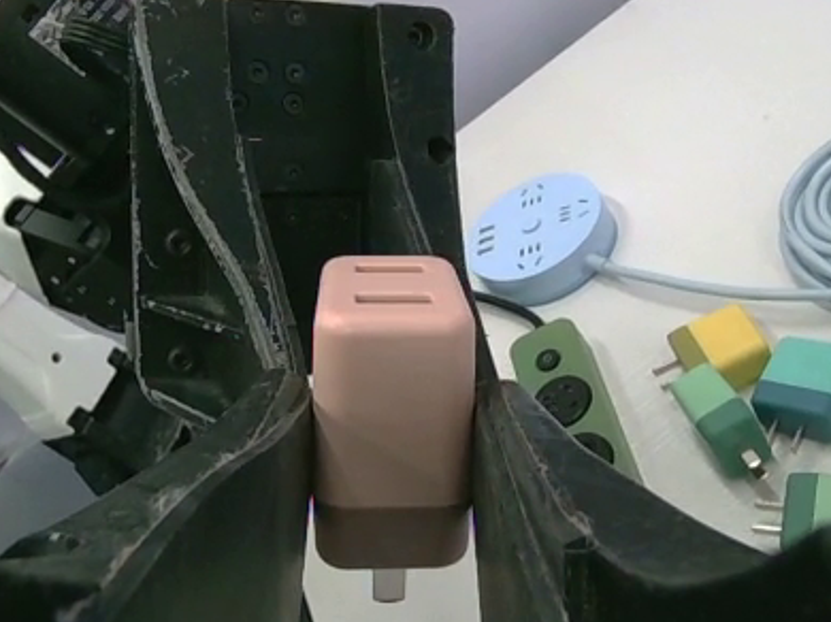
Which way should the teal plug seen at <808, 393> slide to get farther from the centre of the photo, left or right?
right
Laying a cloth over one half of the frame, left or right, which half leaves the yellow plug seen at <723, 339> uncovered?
left
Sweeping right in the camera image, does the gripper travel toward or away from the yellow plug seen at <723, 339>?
toward
